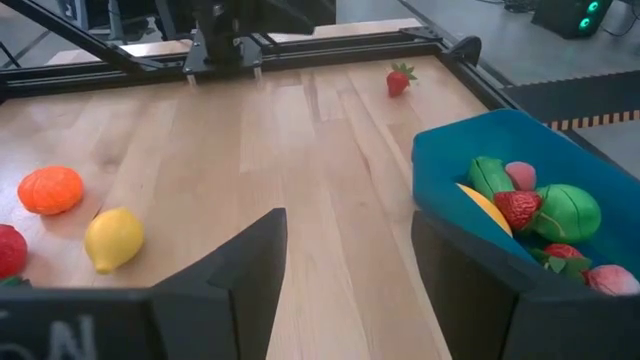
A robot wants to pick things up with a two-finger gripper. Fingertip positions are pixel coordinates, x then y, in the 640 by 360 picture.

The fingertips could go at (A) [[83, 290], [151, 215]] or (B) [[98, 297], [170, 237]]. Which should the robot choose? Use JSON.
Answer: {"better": "A", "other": "slips"}

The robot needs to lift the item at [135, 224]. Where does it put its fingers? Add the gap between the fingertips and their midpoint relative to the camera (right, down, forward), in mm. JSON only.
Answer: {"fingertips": [[81, 274], [155, 223]], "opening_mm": 69, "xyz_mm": [-176, 62, 287]}

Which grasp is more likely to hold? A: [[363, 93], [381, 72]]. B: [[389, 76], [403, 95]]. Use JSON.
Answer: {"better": "B", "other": "misses"}

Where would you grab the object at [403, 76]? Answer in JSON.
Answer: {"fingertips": [[373, 81], [425, 92]]}

